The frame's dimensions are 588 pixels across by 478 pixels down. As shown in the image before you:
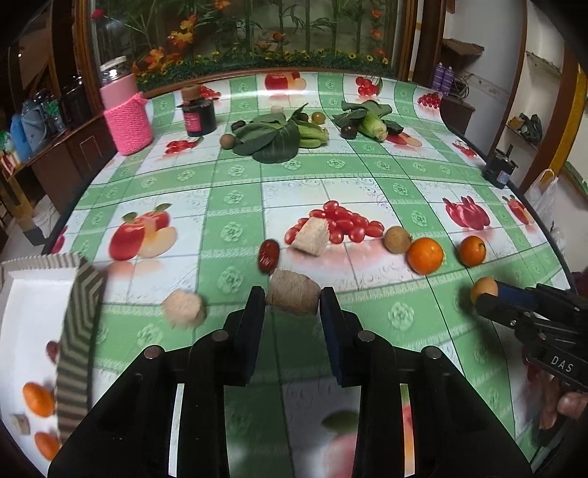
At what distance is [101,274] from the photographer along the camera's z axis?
0.167 metres

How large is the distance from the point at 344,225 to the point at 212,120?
298mm

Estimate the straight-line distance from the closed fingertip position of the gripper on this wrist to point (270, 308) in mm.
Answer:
35

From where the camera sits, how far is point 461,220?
225 mm

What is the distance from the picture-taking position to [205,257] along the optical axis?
18.5cm

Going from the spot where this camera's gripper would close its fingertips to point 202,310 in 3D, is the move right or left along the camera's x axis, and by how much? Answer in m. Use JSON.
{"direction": "left", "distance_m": 0.063}

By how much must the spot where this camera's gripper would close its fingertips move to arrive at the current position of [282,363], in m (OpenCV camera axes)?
(-0.006, 0.046, 0.003)

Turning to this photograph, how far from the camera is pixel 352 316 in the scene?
0.305ft

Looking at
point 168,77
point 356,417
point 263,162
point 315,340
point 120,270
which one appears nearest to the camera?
point 356,417

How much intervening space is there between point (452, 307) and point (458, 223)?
0.396 ft

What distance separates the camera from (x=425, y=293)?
0.542 feet

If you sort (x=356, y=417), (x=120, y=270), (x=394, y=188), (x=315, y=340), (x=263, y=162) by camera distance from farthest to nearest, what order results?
1. (x=263, y=162)
2. (x=394, y=188)
3. (x=120, y=270)
4. (x=315, y=340)
5. (x=356, y=417)

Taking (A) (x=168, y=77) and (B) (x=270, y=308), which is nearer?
(B) (x=270, y=308)

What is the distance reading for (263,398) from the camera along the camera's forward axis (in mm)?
116

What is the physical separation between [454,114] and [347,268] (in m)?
1.635

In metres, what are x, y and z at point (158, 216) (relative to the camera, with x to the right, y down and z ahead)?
(-0.145, -0.027, 0.217)

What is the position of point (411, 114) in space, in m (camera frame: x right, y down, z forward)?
(0.303, -0.317, 0.448)

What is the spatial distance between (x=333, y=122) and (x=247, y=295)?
13.94 inches

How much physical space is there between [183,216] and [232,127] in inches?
7.89

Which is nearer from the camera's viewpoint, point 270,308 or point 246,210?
point 270,308

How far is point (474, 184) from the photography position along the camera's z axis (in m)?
0.283

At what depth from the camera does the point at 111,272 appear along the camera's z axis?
6.65 inches

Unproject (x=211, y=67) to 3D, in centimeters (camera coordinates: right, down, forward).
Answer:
(-41.4, -89.8, 86.6)

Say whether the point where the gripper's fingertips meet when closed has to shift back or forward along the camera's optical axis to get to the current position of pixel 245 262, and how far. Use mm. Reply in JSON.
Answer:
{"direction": "forward", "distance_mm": 52}

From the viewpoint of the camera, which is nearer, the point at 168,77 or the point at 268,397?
the point at 268,397

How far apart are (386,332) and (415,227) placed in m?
0.121

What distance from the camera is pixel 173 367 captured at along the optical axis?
0.210ft
